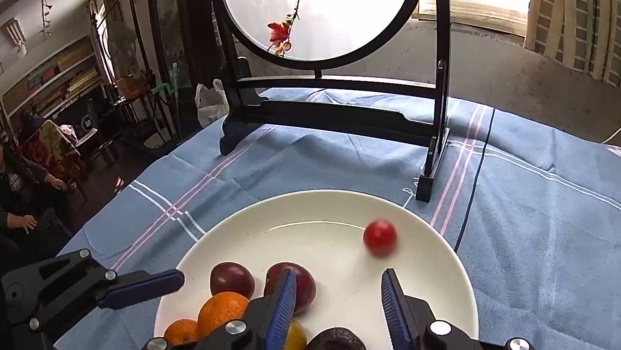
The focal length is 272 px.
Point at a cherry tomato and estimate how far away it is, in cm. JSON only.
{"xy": [379, 237], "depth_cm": 22.5}
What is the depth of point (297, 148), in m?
0.396
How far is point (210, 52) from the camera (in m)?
1.206
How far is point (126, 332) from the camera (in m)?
0.196
